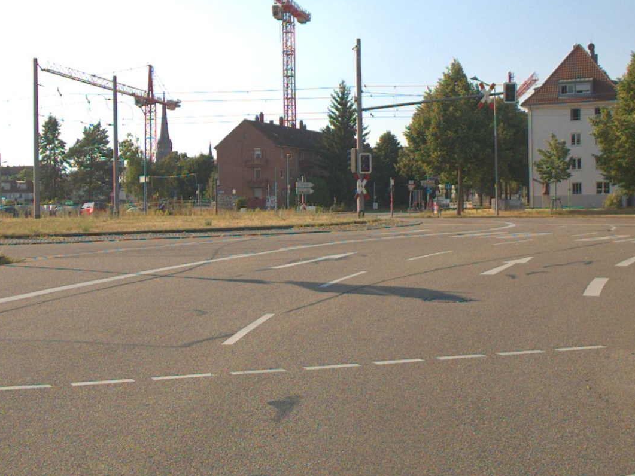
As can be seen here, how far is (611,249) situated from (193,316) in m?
15.3

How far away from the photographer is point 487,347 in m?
10.0

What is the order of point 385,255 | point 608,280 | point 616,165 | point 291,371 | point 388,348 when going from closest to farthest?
point 291,371 → point 388,348 → point 608,280 → point 385,255 → point 616,165

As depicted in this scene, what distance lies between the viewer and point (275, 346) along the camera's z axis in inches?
387

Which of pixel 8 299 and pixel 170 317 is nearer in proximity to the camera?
pixel 170 317

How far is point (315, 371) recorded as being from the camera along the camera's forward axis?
28.3ft

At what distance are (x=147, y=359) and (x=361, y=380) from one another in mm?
2166

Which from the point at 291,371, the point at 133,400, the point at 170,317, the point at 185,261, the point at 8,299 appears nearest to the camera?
the point at 133,400

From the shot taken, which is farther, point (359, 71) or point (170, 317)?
point (359, 71)

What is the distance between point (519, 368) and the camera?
8816 millimetres

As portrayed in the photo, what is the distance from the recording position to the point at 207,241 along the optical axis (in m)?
29.1

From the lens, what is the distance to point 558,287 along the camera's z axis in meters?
15.9

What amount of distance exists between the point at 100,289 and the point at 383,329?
247 inches

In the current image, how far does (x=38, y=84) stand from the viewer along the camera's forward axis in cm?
5217

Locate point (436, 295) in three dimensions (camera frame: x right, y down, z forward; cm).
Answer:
(181, 83, 1498)

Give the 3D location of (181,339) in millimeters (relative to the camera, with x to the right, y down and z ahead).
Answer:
(-1445, 1025, 10256)

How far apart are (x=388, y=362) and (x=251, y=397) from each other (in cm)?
195

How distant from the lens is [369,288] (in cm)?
1598

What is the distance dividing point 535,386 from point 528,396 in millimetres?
381

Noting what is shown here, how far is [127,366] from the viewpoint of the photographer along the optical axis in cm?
875

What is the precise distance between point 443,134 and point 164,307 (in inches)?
2601

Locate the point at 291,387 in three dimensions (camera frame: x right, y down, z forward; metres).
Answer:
(-0.21, 1.15, 7.90)

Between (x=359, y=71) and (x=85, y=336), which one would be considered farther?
(x=359, y=71)
